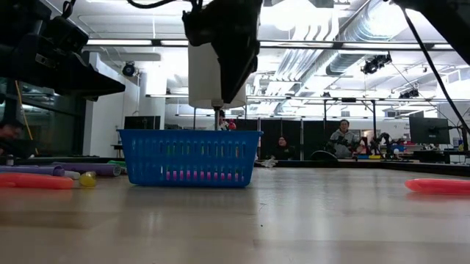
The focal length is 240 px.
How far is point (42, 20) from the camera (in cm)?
39.7
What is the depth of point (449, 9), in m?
0.360
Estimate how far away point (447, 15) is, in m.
0.366
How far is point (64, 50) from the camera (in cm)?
38.4
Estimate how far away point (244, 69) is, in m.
0.337
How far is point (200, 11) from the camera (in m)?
0.327
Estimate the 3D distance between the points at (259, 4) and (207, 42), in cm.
10.0
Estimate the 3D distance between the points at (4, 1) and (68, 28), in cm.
10.0
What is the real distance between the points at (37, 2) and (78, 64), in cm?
13.4
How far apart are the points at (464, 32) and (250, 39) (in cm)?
32.8
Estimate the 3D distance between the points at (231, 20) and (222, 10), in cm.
1.5
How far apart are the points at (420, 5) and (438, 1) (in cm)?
2.5
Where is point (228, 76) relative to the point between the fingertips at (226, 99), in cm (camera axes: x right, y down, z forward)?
0.3, -2.9, -1.9
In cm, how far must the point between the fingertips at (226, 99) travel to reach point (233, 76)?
3.7
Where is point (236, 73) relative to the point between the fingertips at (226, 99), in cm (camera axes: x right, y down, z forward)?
1.5, -3.3, -2.1
